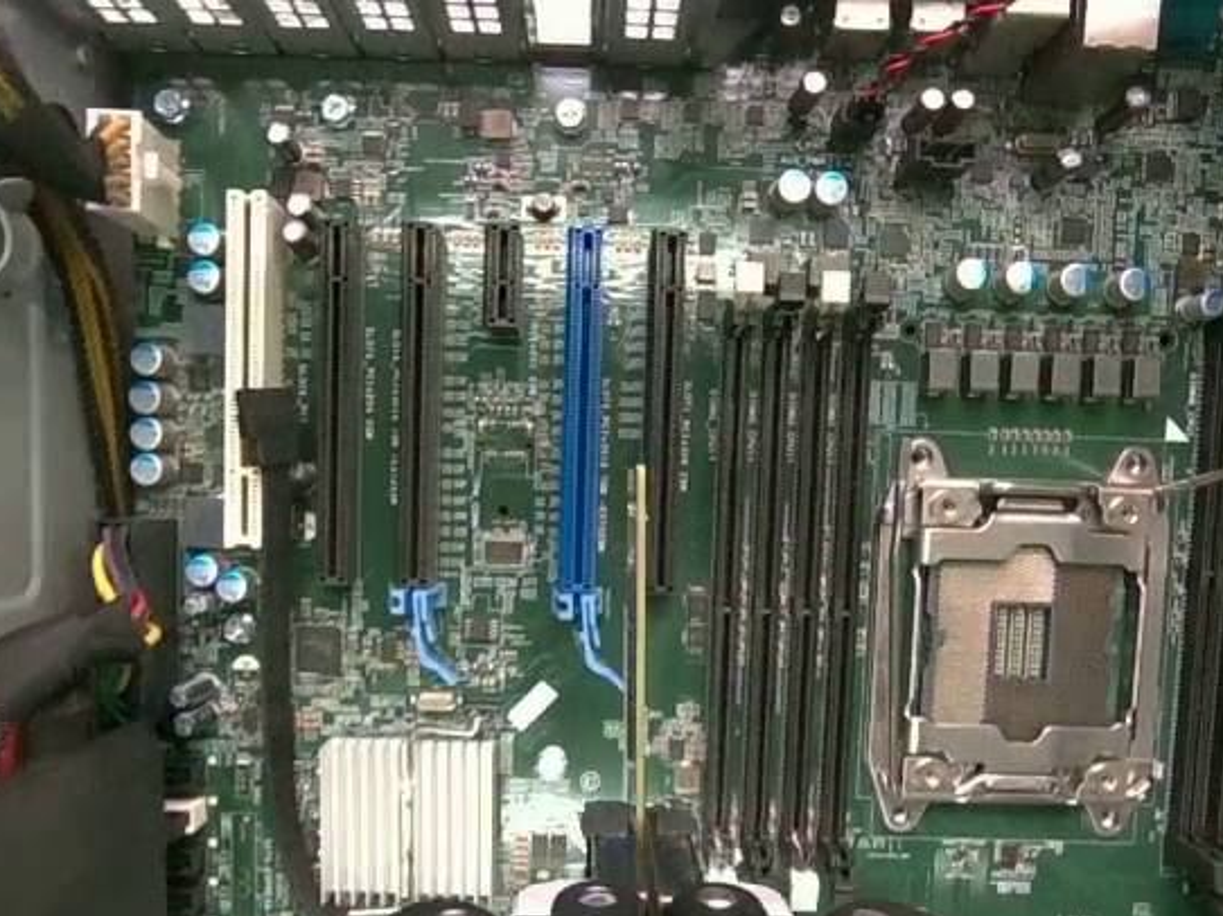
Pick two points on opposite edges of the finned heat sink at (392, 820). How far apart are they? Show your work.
True span: about 4.5 cm
Edges: (324, 822), (498, 819)
Span in pixels = sqrt((498 - 324)^2 + (822 - 819)^2) = 174 px
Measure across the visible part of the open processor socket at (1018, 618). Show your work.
True span: about 8.3 cm
Edges: (1010, 802), (1024, 482)
Span in pixels = sqrt((1024 - 1010)^2 + (802 - 482)^2) = 320 px
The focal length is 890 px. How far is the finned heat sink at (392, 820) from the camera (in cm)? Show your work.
Distance = focal length * true span / span in pixels = 890 * 4.5 / 174 = 23.0 cm
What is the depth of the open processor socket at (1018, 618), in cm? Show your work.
Distance = focal length * true span / span in pixels = 890 * 8.3 / 320 = 23.1 cm
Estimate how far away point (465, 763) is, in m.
0.228
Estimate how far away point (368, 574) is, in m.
0.231
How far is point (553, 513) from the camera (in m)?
0.230
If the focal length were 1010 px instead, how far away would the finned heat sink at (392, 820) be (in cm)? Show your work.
Distance = focal length * true span / span in pixels = 1010 * 4.5 / 174 = 26.1 cm
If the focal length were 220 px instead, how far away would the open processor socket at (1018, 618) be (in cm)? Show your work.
Distance = focal length * true span / span in pixels = 220 * 8.3 / 320 = 5.7 cm
